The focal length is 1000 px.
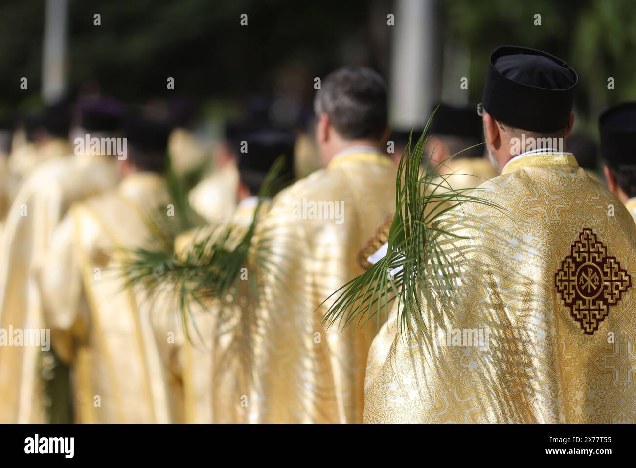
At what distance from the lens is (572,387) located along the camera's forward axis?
2609 millimetres

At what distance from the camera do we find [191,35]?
2767cm

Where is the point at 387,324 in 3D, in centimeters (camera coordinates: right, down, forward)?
(19, 25, 274)

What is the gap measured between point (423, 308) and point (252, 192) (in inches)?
75.8

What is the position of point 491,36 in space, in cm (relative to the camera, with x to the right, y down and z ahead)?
(262, -297, 1504)

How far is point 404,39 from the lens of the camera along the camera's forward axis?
29.6 ft

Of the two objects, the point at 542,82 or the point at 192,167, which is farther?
the point at 192,167

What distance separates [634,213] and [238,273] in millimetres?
1451

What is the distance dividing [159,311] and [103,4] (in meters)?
25.8

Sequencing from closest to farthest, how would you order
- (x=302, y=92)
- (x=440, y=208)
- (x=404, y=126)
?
(x=440, y=208) < (x=404, y=126) < (x=302, y=92)

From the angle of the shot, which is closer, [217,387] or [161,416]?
[217,387]

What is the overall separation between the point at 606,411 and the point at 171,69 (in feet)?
88.0

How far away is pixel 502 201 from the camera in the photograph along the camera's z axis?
2617mm

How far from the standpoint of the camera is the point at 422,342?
2.61 meters

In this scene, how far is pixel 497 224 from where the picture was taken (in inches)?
102

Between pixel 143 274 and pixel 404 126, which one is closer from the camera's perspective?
pixel 143 274

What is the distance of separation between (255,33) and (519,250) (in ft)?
86.5

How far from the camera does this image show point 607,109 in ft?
12.6

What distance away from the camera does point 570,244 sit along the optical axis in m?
2.60

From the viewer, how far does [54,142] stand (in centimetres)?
834

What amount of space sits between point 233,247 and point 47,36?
25836 mm

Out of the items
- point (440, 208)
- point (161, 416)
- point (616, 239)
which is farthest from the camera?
point (161, 416)

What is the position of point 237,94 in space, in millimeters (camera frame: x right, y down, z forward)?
(-2276, -3956, 28203)
